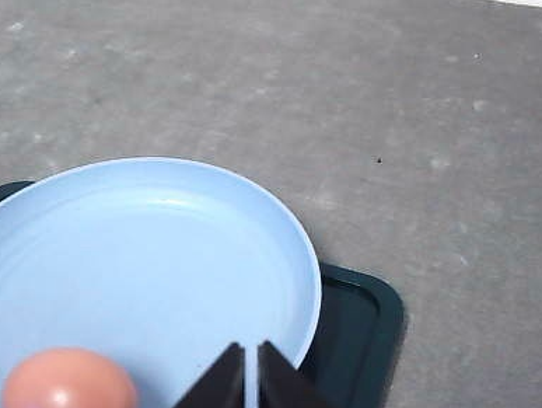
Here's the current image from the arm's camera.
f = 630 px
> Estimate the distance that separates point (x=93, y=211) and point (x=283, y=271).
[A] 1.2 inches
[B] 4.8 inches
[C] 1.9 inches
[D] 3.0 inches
[B] 4.8 inches
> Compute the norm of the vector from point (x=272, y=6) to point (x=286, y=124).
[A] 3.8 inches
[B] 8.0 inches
[B] 8.0 inches
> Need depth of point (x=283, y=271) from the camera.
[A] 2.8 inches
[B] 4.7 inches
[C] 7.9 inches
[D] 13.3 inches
[D] 13.3 inches
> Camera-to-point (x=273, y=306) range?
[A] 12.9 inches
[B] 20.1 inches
[A] 12.9 inches
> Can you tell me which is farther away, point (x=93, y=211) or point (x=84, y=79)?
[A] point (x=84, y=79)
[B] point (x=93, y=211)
[A] point (x=84, y=79)
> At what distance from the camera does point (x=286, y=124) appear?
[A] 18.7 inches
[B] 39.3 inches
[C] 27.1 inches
[A] 18.7 inches
